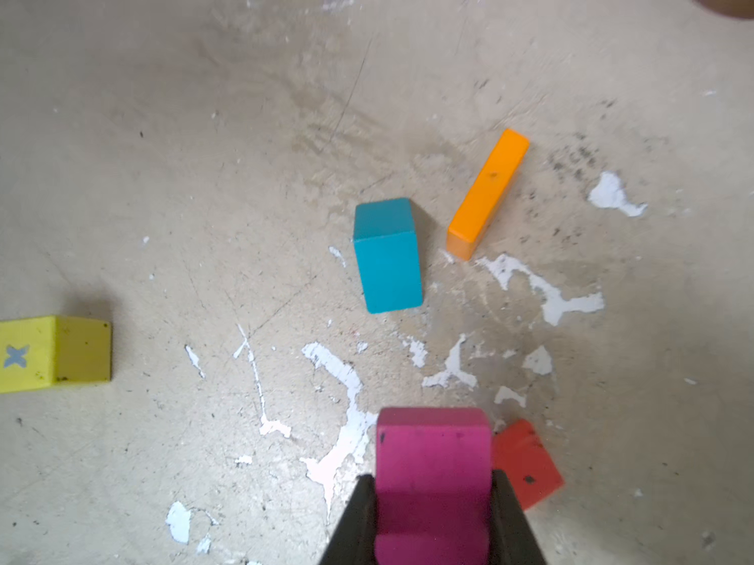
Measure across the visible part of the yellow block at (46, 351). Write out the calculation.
True size ≈ 2.9 cm
Edges: (42, 317), (50, 386)
Size in the image = √((50 - 42)² + (386 - 317)²) = 69 px
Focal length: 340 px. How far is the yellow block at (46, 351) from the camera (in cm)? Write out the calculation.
Distance from the camera = focal length · true size / size in the image = 340 · 2.9 / 69 = 14.3 cm
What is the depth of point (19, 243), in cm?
18.6
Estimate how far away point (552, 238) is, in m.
0.188
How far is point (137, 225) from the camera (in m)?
0.188
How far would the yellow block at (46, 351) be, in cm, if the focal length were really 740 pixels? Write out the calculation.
Distance from the camera = focal length · true size / size in the image = 740 · 2.9 / 69 = 31.1 cm
